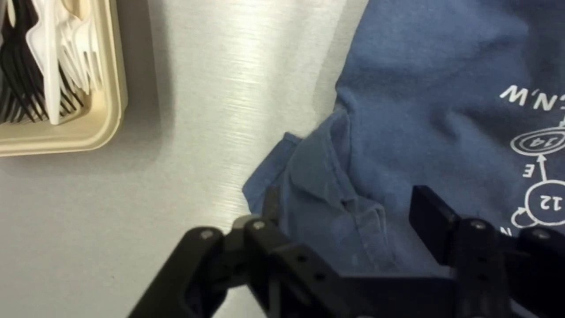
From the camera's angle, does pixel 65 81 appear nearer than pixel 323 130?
No

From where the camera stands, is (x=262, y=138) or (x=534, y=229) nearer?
(x=534, y=229)

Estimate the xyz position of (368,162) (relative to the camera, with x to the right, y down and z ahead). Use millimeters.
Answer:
(49, 1, 186)

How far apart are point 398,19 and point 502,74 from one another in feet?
0.184

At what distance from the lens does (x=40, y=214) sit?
0.273m

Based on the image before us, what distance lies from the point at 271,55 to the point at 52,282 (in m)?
0.268

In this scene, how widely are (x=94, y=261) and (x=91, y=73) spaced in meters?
0.154

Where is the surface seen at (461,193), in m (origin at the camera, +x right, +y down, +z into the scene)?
(0.097, 0.018, 0.177)

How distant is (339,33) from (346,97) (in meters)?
0.061

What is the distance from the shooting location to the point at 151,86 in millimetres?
243

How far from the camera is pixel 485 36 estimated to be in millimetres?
155

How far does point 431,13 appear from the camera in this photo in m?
0.160

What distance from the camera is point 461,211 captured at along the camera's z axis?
181 millimetres

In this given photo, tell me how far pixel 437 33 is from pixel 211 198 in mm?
182

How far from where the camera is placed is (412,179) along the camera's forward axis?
7.14 inches

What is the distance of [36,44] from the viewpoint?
8.94 inches

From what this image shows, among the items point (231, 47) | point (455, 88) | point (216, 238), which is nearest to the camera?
point (216, 238)

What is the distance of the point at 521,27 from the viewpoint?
5.84 inches

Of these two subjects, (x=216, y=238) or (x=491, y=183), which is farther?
(x=491, y=183)

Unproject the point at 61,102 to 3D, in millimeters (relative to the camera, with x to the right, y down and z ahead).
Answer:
(-163, -42, 238)

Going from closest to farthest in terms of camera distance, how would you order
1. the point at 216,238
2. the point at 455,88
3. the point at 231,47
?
the point at 216,238
the point at 455,88
the point at 231,47

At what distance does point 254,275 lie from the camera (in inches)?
4.68
